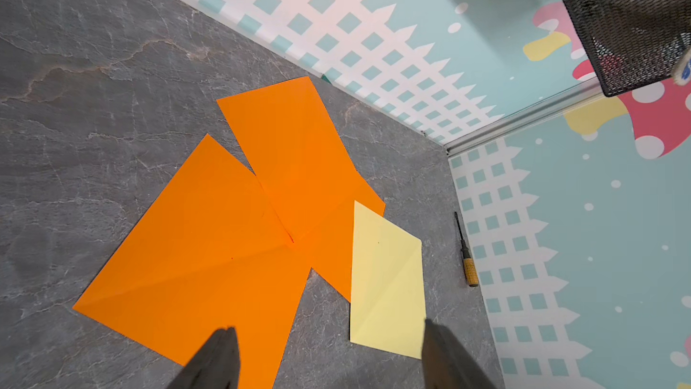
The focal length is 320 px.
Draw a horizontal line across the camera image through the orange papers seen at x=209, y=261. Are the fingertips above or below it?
below

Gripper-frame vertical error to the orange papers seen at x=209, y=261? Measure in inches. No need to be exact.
5 down

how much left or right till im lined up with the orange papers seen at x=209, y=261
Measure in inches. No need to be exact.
5 to the left

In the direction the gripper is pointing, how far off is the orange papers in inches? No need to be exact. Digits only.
7

